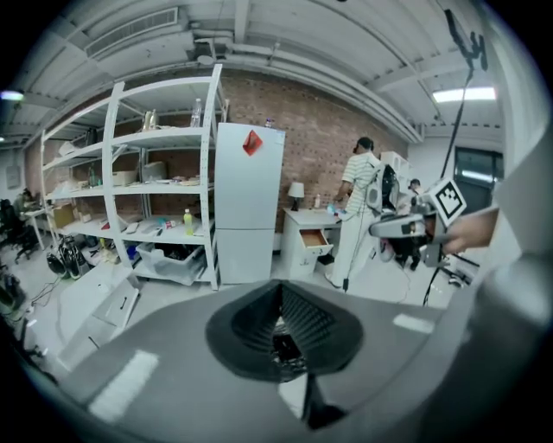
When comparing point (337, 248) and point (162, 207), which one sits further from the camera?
point (337, 248)

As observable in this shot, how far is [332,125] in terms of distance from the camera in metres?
1.624

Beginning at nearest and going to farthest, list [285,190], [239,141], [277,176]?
[239,141]
[277,176]
[285,190]

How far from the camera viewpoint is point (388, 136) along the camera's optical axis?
1.956 metres

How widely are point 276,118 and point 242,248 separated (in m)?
1.588

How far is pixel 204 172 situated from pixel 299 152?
1.273 meters

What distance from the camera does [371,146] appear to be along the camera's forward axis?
3.551 ft

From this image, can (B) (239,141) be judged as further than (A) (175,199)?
No

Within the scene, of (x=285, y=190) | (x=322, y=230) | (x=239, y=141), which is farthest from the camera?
(x=285, y=190)

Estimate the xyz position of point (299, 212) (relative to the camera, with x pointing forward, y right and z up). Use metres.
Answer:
(1.666, 0.282, 0.063)

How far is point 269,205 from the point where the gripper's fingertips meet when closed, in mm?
1009

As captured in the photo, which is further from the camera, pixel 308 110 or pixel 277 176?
pixel 308 110

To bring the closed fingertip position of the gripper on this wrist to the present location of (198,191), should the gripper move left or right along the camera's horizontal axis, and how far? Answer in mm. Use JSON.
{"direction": "left", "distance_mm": 588}

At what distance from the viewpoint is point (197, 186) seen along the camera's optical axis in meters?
0.860

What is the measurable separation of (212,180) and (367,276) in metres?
2.499

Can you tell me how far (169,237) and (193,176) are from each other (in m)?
0.800

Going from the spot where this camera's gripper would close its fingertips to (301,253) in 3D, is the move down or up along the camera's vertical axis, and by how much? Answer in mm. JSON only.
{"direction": "down", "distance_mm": 309}

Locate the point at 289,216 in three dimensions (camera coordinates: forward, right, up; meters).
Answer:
(1.543, 0.146, 0.006)

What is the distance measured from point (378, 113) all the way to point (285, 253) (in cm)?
282.3

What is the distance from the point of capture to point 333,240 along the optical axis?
200.6cm

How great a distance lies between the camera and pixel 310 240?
4.800ft

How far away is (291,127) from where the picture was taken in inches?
58.96

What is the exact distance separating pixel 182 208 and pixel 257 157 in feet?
3.929

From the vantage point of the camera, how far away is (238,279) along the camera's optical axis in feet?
4.145

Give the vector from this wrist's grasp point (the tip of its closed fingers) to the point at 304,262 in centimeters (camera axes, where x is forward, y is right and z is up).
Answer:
(140.4, 31.9, -49.8)

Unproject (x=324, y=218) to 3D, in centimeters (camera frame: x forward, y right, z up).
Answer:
(155.8, 58.0, -1.5)

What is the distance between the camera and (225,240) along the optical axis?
3.604 ft
